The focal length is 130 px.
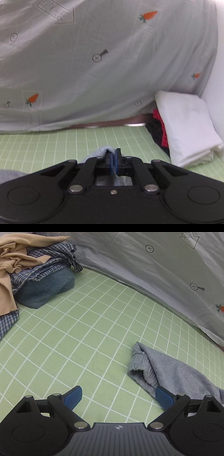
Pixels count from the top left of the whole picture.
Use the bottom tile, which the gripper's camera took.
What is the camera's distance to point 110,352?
27.4 centimetres

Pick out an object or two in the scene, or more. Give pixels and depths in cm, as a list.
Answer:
- elastic waistband (138, 363): 25.3 cm

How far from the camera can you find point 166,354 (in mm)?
314

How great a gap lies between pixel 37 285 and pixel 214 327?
60.7cm

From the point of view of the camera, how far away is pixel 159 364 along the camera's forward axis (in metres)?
0.26

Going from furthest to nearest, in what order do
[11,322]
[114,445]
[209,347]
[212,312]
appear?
[209,347], [212,312], [11,322], [114,445]

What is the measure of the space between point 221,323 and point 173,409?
490 millimetres

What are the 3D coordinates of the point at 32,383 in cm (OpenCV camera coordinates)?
(-15.0, 6.8, 19.8)

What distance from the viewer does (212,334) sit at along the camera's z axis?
40.2 centimetres

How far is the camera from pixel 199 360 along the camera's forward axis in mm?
342

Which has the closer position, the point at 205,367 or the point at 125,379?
the point at 125,379

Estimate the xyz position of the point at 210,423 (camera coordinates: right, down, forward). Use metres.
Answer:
(0.053, 0.042, 0.044)

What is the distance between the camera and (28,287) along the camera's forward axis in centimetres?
25.4

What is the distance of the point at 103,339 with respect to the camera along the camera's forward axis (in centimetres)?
28.7

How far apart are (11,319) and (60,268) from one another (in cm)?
19.5

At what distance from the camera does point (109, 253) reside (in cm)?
39.3

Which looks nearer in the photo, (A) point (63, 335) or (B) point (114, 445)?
(B) point (114, 445)

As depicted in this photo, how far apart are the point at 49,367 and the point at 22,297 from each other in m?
0.21
